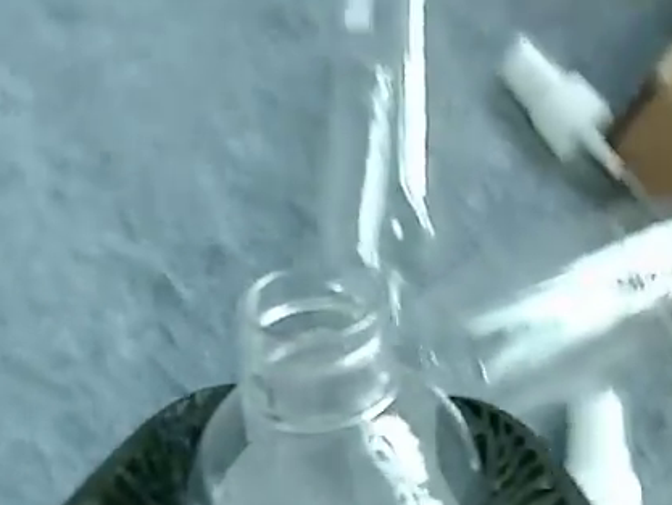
Query: Find the distance between pixel [60, 165] and the camera. Answer in cm.
Result: 23.5 centimetres
Query: What is the depth value of pixel [287, 129]? Answer in cm.
Result: 25.3 centimetres
Query: how about pixel [128, 397], is it farther than 8.4 centimetres from the camera
Result: Yes
Query: Say which is more distant from the camera: pixel [136, 367] or pixel [503, 250].
Result: Pixel [503, 250]
Query: From this vantage point, how far off is pixel [608, 449]? Answer in cm.
Result: 20.0 centimetres
